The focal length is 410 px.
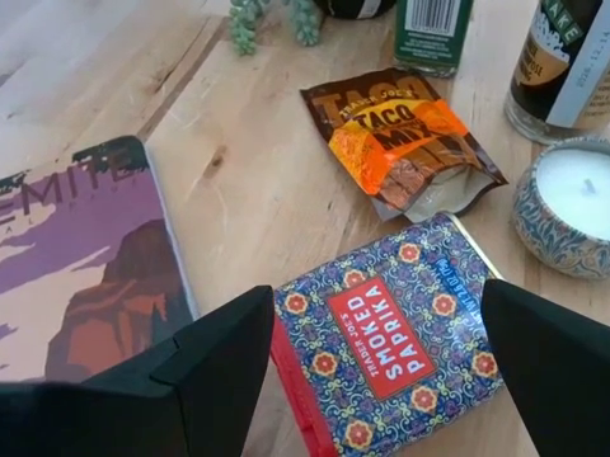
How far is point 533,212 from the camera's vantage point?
16.6 cm

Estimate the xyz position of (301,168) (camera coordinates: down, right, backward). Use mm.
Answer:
(-34, -1, -232)

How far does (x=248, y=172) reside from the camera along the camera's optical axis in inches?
9.22

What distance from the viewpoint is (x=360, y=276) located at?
5.67 inches

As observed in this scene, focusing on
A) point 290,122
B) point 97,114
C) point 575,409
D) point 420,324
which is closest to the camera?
point 575,409

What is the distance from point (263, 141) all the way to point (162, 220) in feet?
0.25

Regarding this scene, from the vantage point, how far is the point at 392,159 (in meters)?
0.20

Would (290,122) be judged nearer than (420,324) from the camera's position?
No

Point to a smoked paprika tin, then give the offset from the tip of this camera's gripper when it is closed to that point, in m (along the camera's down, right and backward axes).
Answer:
(393, 331), offset (0.014, 0.010, -0.024)

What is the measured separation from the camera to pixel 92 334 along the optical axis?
18.3 centimetres

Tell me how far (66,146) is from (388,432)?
0.813 feet

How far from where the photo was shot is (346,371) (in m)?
0.13

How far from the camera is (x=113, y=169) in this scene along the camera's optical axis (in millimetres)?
234

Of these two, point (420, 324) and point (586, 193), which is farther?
point (586, 193)

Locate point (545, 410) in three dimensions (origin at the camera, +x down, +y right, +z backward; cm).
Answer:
(3.6, 4.7, -7.6)

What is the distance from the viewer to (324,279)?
0.14m

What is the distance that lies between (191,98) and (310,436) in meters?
0.23

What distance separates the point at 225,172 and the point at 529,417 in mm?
193

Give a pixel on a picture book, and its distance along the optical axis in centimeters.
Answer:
(32,279), 20.2 centimeters
